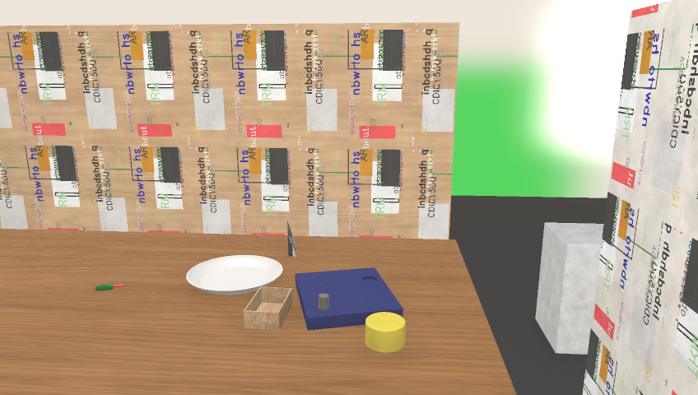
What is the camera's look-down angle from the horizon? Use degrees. 14
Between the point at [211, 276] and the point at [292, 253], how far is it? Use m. 0.165
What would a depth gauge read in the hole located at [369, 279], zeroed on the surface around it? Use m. 0.005
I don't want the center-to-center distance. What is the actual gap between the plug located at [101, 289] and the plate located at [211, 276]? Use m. 0.099
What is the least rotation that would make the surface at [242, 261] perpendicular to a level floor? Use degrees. 54
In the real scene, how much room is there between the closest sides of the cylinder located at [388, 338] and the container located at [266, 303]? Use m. 0.120
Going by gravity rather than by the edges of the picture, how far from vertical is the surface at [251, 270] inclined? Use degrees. 88
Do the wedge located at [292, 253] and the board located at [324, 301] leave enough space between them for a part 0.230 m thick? no
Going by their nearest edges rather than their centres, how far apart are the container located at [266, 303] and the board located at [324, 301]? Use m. 0.012
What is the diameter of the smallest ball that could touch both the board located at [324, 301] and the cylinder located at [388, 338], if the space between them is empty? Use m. 0.027
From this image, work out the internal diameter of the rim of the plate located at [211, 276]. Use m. 0.153
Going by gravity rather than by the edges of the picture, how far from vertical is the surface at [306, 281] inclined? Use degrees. 90
